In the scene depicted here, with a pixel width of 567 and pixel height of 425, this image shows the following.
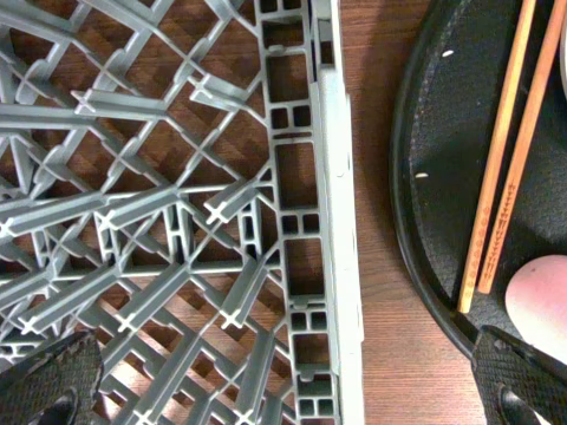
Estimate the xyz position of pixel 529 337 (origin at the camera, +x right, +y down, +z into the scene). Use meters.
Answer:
(0.147, 0.074, 0.224)

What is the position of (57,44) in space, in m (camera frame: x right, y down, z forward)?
(-0.142, -0.106, 0.241)

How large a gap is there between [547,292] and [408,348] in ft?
0.33

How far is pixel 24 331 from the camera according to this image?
0.630ft

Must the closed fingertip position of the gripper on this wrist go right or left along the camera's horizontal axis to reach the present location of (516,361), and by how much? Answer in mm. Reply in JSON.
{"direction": "right", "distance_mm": 47}

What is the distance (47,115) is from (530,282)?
0.979 feet

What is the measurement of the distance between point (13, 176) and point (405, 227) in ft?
0.90

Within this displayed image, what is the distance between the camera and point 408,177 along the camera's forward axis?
0.24 meters

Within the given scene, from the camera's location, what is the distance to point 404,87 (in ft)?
0.76

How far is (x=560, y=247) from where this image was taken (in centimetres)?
24.3

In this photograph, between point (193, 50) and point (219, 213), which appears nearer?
point (219, 213)

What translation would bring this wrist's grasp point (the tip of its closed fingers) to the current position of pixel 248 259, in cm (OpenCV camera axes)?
(-2.4, -0.3, 15.9)

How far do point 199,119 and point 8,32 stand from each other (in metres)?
0.14

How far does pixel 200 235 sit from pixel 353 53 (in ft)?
0.51

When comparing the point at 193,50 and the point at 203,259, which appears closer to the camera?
the point at 193,50

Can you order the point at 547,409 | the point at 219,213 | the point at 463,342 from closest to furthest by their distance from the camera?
the point at 547,409, the point at 219,213, the point at 463,342

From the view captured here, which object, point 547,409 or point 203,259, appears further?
point 203,259

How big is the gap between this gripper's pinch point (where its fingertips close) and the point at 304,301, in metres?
0.17

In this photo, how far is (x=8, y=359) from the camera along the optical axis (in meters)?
0.29

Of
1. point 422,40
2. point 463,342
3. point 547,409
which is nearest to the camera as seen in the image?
point 547,409

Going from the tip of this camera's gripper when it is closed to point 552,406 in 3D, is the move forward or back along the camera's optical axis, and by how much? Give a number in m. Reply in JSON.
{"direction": "back", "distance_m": 0.028}

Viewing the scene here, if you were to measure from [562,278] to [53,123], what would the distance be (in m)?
0.30

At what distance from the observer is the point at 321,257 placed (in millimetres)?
264

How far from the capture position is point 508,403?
3.22 inches

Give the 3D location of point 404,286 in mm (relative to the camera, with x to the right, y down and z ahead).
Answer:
(84, 51, 265)

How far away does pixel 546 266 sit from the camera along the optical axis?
0.23 m

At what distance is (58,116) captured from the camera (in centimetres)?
22.2
